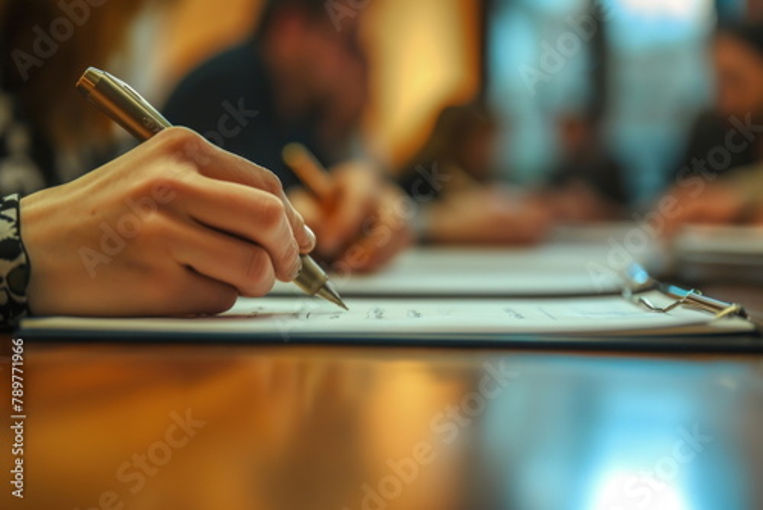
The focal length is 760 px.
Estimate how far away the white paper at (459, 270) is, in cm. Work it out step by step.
Endpoints: (330, 275), (619, 275)
True size ≈ 28.2 cm
Apparent size = 619 - 330 = 289 px
Depth = focal length × true size / apparent size = 760 × 28.2 / 289 = 74.2 cm
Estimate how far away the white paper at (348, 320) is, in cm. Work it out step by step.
Endpoints: (22, 329), (747, 320)
True size ≈ 39.1 cm
Apparent size = √((747 - 22)² + (329 - 320)²) = 725 px
Depth = focal length × true size / apparent size = 760 × 39.1 / 725 = 41.0 cm
